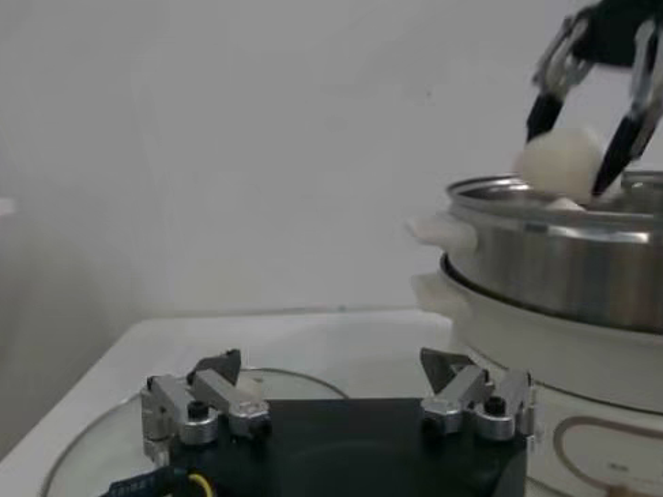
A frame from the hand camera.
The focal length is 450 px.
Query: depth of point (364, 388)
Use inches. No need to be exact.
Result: I'd estimate 20 inches.
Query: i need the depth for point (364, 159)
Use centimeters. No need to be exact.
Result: About 66 centimeters from the camera.
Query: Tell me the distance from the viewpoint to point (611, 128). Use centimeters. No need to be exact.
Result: Around 67 centimeters.
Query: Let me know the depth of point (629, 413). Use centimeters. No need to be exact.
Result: It's about 30 centimeters away.
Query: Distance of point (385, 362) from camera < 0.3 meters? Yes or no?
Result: No.
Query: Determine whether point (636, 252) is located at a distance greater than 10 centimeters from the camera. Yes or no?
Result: Yes.
